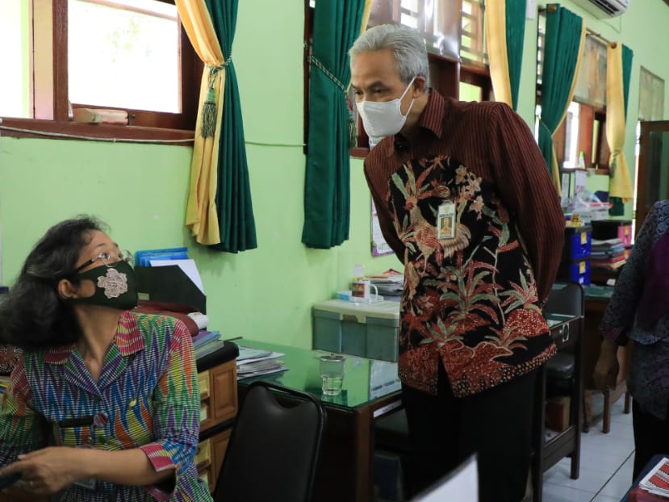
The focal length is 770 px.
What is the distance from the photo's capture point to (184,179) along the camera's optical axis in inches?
109

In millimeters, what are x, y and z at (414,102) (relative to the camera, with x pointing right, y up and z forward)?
(187, 353, 1856)

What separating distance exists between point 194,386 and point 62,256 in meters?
0.38

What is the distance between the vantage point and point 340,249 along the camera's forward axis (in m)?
3.64

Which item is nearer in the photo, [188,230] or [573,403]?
[188,230]

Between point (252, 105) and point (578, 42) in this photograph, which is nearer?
point (252, 105)

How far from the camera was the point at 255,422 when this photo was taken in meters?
1.75

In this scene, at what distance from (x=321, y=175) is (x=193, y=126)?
659 millimetres

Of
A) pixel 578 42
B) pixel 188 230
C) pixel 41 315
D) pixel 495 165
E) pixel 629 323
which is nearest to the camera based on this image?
pixel 41 315

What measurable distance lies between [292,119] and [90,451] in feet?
7.06

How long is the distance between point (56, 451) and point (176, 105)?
6.02ft

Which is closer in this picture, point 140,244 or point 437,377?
point 437,377

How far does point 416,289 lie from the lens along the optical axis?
1.92 m

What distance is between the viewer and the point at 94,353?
153 centimetres

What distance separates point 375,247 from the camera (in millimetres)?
3901

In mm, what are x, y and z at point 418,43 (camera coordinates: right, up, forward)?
(196, 490, 1861)

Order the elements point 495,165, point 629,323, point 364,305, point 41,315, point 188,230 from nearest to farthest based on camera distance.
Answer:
point 41,315, point 495,165, point 629,323, point 188,230, point 364,305

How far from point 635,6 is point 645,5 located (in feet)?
1.39

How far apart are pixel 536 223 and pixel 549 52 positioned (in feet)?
14.0

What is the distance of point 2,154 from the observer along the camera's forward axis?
2143mm

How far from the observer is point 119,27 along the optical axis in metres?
2.69

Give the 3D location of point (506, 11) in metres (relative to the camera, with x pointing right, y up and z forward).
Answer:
(1.06, 1.49, 4.95)

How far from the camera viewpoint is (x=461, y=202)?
72.2 inches
